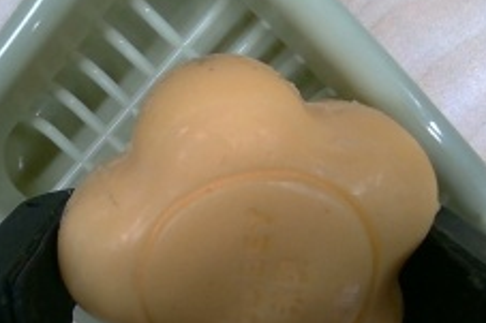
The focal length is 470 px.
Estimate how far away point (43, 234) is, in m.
0.083
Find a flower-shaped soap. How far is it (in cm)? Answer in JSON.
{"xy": [243, 232], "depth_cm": 7.1}
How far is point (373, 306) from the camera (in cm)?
8.3
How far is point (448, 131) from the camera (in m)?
0.092
